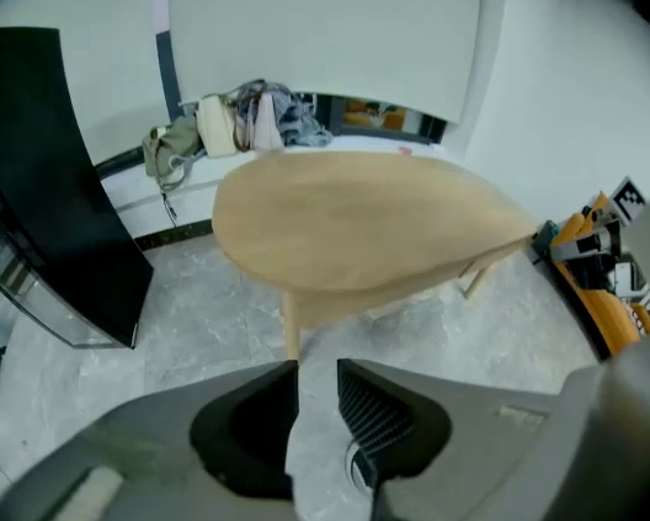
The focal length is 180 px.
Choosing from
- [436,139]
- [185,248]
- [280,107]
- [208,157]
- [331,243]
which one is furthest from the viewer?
[436,139]

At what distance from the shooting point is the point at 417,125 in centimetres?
127.7

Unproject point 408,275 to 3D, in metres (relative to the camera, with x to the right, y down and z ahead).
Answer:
(0.105, 0.018, 0.226)

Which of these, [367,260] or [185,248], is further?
[185,248]

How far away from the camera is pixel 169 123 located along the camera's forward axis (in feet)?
1.901

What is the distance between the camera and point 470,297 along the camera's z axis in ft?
2.470

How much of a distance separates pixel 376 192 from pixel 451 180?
347mm

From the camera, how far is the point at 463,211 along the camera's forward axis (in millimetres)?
362

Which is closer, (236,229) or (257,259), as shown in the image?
(257,259)

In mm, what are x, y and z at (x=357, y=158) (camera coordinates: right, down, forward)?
(100, -302, 509)

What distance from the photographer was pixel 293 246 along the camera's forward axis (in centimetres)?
23.1

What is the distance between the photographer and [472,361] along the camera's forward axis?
55.9cm

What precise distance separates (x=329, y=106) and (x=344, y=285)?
107.3cm

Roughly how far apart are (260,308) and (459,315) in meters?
0.822

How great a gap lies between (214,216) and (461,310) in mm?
945

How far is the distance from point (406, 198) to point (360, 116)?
1.118 m

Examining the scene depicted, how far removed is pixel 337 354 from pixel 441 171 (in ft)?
2.284

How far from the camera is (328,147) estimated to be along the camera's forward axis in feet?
2.653

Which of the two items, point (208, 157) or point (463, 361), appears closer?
point (463, 361)

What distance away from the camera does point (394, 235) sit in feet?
0.874

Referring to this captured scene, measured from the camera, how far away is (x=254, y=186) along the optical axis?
33.5 centimetres

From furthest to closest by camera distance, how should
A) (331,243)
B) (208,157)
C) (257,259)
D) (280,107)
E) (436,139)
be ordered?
(436,139), (208,157), (280,107), (331,243), (257,259)

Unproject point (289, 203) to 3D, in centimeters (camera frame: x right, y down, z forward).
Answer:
(-5.8, -9.5, 29.8)
